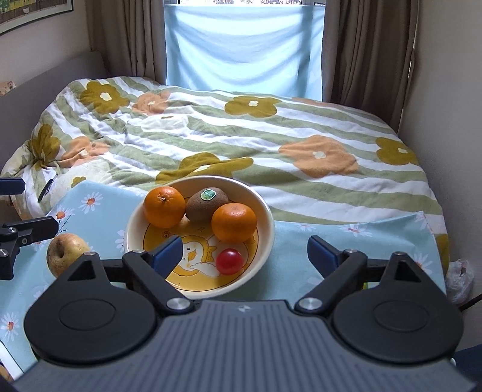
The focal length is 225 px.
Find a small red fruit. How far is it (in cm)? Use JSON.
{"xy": [230, 261], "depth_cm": 24.9}
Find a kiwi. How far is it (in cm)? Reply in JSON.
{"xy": [206, 201], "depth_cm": 30.6}
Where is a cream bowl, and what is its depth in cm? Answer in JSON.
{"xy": [265, 241], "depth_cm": 27.2}
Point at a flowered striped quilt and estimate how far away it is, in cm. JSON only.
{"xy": [271, 136], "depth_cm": 86.9}
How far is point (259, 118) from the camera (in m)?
0.972
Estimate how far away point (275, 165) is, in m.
0.697
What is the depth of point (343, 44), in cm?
104.3
